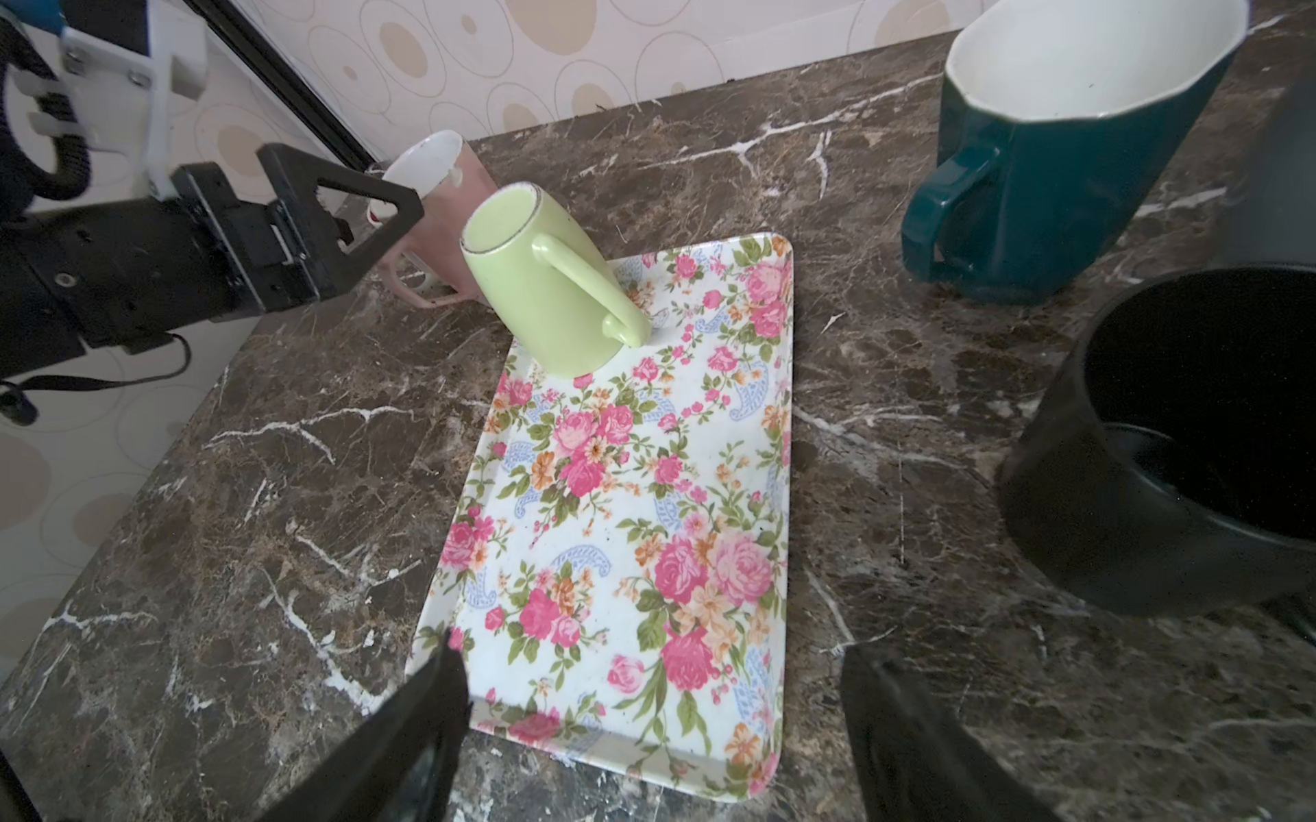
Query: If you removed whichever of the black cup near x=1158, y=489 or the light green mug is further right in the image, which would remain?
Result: the light green mug
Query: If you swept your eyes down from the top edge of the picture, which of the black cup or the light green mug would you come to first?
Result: the light green mug
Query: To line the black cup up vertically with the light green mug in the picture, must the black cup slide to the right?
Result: no
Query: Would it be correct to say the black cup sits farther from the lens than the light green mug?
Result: no
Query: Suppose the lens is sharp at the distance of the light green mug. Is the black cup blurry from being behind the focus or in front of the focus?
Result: in front of the focus
